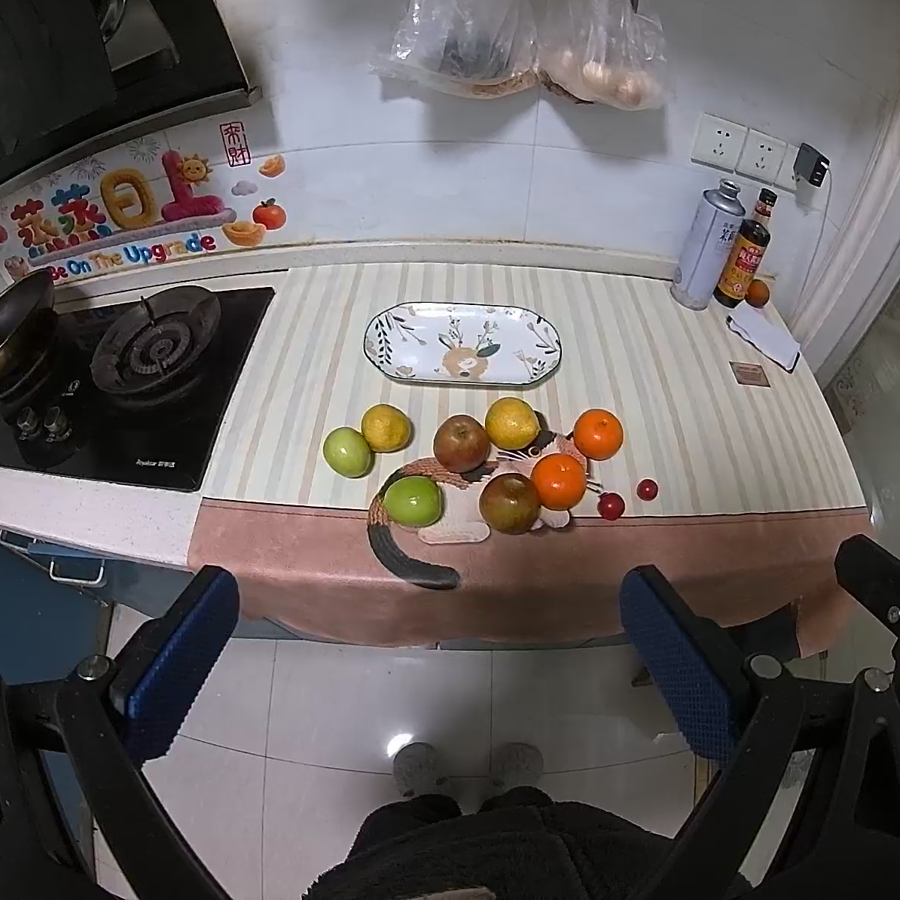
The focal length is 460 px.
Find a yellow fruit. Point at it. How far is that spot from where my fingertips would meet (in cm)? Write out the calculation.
Where the fingertips would meet: at (427, 553), depth ≈ 13.1 cm
Yellow fruit: at (510, 422), depth ≈ 52.9 cm
Ahead = object depth − fingertip depth = 52.9 − 13.1 = 39.8 cm
Right of the fingertips ≈ 9.5 cm
Down from the fingertips ≈ -4.7 cm
Straight-line distance = √(ahead² + right² + down²) = √(39.8² + 9.5² + (-4.7)²) = 41.2 cm
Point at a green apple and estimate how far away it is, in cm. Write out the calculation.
Pixel: (347, 453)
Opposite edges: (332, 430), (362, 475)
Size in the image = √((362 − 332)² + (475 − 430)²) = 54 px
Actual size ≈ 6.2 cm
Distance from the camera = focal length × actual size / size in the image = 460 × 6.2 / 54 = 52.8 cm
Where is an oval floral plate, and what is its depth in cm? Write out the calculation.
Pixel: (414, 340)
Opposite edges: (364, 338), (560, 348)
Size in the image = √((560 − 364)² + (348 − 338)²) = 196 px
Actual size ≈ 28.2 cm
Distance from the camera = focal length × actual size / size in the image = 460 × 28.2 / 196 = 66.2 cm
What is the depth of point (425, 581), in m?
0.476
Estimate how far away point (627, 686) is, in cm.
104.8
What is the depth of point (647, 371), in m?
0.637
